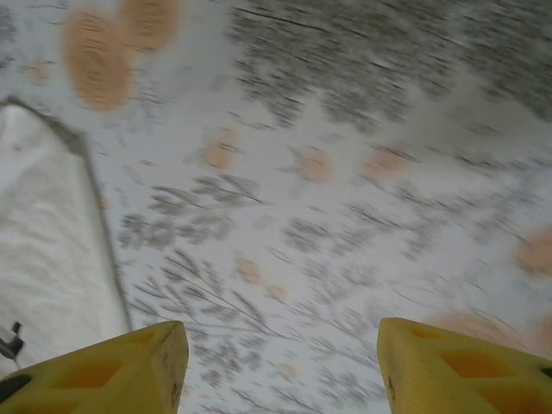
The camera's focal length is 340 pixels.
1. Estimate how far the spot at pixel (397, 94) lies from the spot at pixel (72, 370) in the physical scene.
12.5 cm
2. Find which of the spot at pixel (72, 370) and the spot at pixel (355, 362) lies farther from the camera.
the spot at pixel (355, 362)
3. For this image, determine the depth of the spot at pixel (286, 144).
14.4 cm
4. As seen in the photo, which lies farther from the camera: the spot at pixel (214, 316) or the spot at pixel (127, 40)?
the spot at pixel (214, 316)
5. Estimate how far from the lens the spot at pixel (397, 94) is.
12.1 cm
6. How far away from the viewer does the spot at pixel (43, 72) sit?
18.0 cm
7. dist the spot at pixel (43, 72) to the spot at pixel (127, 40)?
6.3 cm
